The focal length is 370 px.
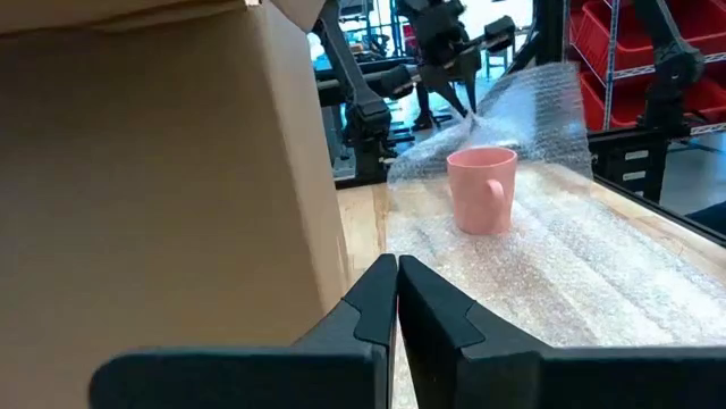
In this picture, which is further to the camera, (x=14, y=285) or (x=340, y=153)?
(x=340, y=153)

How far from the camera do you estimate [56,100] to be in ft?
0.513

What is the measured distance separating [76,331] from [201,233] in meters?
0.086

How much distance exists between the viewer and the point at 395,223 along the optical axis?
51.0 cm

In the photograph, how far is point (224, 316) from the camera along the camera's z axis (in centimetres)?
19.8

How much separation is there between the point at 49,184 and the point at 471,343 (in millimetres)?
197

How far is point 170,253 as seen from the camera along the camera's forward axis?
0.602ft

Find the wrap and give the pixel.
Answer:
(533, 102)

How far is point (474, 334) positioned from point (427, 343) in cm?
1.6

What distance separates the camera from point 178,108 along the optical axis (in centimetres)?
16.4

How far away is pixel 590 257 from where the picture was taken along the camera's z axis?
374mm

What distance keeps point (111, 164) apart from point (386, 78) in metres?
0.486

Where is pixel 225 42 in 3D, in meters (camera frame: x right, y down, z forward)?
(-0.061, -0.072, 0.159)

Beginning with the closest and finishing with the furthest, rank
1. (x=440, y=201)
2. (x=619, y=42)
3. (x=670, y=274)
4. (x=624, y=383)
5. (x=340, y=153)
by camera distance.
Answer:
1. (x=624, y=383)
2. (x=670, y=274)
3. (x=440, y=201)
4. (x=340, y=153)
5. (x=619, y=42)

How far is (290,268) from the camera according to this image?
0.649 feet

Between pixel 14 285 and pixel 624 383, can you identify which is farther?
pixel 14 285

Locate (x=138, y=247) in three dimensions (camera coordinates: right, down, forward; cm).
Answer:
(-11.2, 1.9, 18.0)

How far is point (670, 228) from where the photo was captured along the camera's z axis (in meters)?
0.397
